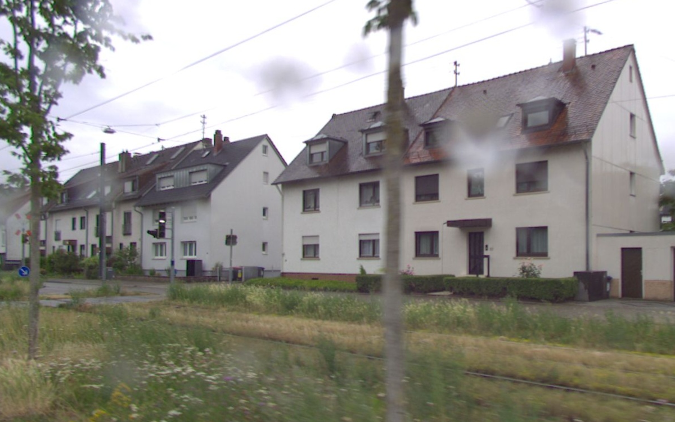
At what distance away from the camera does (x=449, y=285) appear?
74.7ft

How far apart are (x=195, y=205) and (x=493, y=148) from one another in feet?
84.4

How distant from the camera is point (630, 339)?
9498 millimetres

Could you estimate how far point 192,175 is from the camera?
151 ft

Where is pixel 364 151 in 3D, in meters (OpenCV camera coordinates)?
(1.62, -3.26, 32.20)

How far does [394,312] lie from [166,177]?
37.6 m

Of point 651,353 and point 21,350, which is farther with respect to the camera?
point 651,353

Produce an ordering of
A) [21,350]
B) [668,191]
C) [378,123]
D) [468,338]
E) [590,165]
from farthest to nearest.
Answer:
[668,191], [590,165], [468,338], [21,350], [378,123]

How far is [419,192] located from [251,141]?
876 inches

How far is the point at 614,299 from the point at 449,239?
8.08 m

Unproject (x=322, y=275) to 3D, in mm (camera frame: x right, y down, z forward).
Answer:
(-840, 3713, 33179)

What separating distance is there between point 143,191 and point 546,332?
45601 millimetres

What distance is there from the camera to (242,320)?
48.6 ft

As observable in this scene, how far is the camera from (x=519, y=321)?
1126 centimetres

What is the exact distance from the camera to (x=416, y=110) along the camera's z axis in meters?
2.89

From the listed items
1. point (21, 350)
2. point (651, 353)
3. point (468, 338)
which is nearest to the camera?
point (21, 350)

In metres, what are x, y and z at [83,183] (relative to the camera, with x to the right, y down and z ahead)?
(-28.24, -2.91, 66.26)

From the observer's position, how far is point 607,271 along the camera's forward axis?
21.8 metres

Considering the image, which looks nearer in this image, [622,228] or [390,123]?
[390,123]

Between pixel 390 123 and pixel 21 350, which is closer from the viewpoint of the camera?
pixel 390 123

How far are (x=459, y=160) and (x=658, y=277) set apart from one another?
33.0 ft

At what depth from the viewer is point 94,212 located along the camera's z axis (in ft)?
186

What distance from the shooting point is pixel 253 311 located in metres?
17.2
